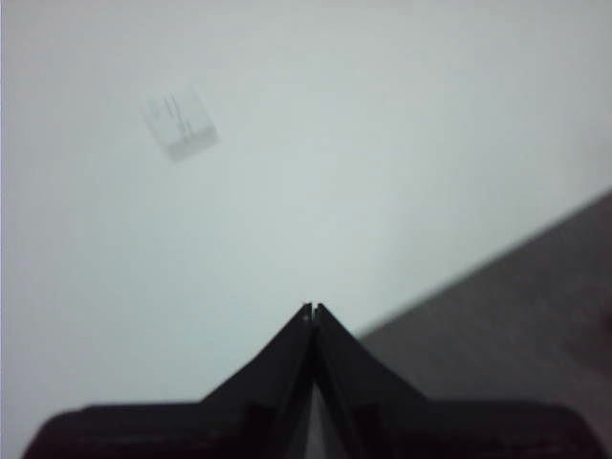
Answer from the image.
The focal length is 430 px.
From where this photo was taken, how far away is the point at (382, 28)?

736 millimeters

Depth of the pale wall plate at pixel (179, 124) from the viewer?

684 millimeters

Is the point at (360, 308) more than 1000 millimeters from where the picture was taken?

no

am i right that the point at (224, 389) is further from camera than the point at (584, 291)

no

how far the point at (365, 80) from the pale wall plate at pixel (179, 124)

319 millimeters

